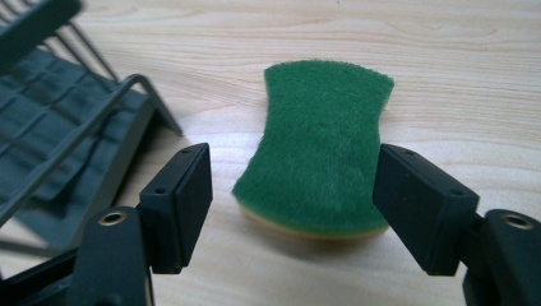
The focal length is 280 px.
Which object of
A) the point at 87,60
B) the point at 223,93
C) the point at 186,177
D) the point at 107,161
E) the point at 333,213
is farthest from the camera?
the point at 87,60

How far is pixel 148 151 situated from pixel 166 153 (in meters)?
0.01

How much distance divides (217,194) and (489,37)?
0.724 feet

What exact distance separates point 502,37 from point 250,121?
0.19 meters

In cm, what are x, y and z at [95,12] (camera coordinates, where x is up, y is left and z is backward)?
(13.3, 16.4, -25.8)

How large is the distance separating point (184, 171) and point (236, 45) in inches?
6.56

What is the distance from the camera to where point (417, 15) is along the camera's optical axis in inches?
8.48

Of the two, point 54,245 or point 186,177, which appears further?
point 54,245

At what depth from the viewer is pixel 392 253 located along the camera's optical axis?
5.52 inches

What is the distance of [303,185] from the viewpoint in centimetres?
13.0

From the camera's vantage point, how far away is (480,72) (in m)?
0.18

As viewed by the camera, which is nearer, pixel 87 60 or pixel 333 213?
pixel 333 213

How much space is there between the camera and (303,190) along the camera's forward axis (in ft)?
0.42

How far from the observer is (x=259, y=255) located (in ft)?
0.48

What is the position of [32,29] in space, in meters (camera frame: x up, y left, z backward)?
(0.039, 0.075, -0.087)

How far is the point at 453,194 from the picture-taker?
6.7 cm

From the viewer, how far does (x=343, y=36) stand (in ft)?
0.70

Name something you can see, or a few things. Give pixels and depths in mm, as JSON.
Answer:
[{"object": "green sponge", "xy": [322, 143], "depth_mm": 138}]
